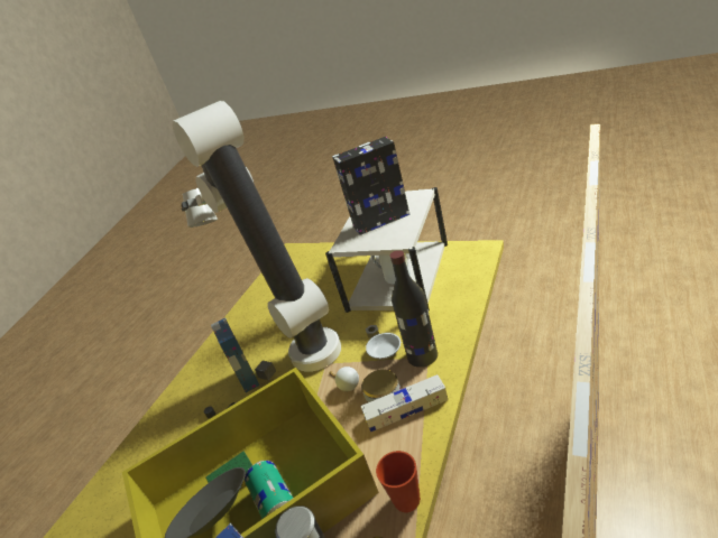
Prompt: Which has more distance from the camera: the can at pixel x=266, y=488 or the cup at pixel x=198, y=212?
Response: The cup

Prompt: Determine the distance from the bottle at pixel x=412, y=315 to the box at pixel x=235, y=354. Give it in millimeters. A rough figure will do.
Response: 443 mm

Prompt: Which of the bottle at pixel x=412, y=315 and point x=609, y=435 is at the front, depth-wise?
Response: The bottle at pixel x=412, y=315

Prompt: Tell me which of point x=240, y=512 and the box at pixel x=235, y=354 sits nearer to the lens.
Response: Point x=240, y=512

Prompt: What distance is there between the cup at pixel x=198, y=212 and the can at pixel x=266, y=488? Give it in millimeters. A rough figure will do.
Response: 835 mm

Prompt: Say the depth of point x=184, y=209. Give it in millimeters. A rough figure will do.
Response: 1467 mm

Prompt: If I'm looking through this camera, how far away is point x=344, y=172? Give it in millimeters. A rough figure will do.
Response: 1310 mm

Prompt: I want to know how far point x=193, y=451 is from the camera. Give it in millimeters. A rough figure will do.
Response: 1090 mm

